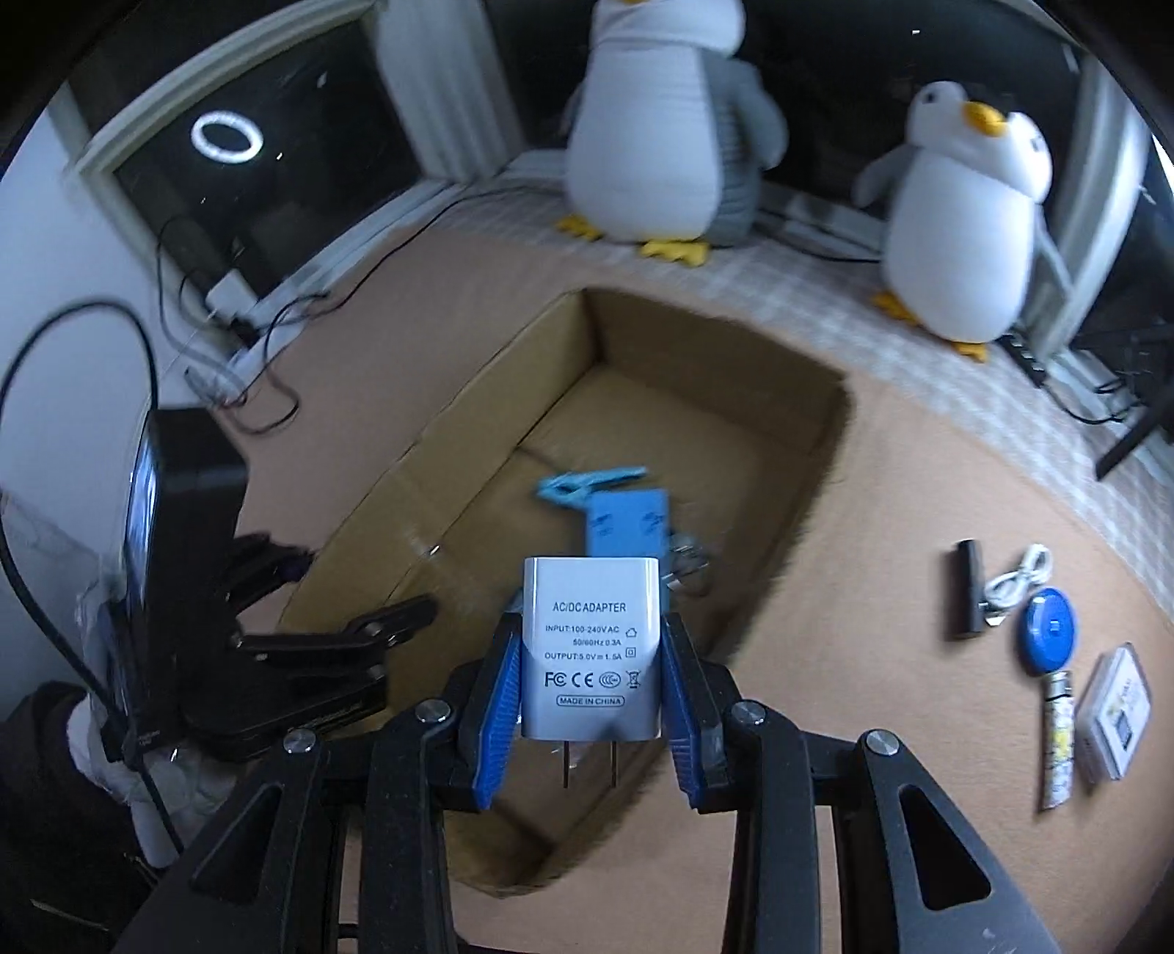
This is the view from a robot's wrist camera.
(1) Cutting a taut straight cable from the camera to each object, which object, the white adapter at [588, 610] or the blue clothespin, gets the shorter cable?
Solution: the white adapter
(2) Judging sizes from this photo as if everything were the same distance away, would you overestimate or underestimate the size of the blue clothespin relative to the white adapter?
Solution: underestimate
